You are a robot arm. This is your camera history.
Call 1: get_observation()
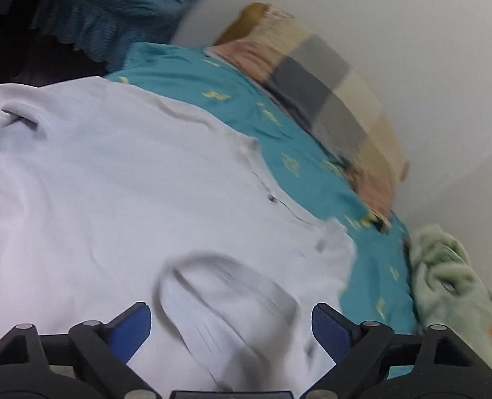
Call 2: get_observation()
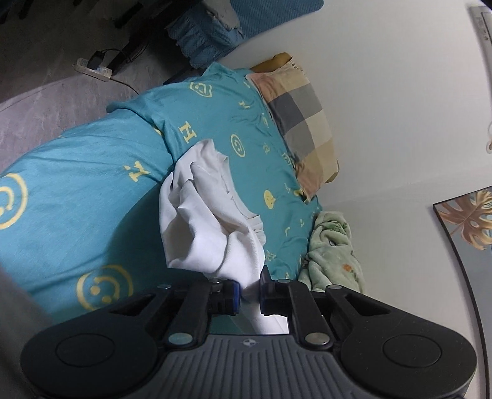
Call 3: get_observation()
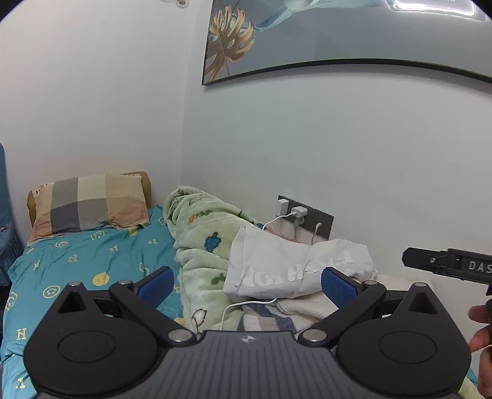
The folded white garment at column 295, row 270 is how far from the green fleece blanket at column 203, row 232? Around 14.0 inches.
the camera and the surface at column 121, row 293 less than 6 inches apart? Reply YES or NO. YES.
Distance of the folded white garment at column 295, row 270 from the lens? Around 18.7 inches.
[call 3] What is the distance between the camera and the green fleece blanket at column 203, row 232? Around 28.5 inches.
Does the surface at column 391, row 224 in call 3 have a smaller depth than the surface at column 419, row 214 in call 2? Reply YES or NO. YES.
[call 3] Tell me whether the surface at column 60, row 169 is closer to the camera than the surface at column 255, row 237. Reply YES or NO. NO.
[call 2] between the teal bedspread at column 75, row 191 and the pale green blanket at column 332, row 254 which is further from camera The pale green blanket.
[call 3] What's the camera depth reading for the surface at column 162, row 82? Around 53.6 inches.
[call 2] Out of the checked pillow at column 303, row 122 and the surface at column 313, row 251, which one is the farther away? The checked pillow at column 303, row 122.
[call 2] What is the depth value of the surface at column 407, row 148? Around 51.2 inches.
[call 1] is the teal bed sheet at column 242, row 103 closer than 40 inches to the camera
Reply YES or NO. YES.
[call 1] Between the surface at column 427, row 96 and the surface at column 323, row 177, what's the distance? Around 32.3 inches.
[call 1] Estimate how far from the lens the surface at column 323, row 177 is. Around 24.6 inches.
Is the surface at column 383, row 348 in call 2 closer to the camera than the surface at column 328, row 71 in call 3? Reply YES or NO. YES.
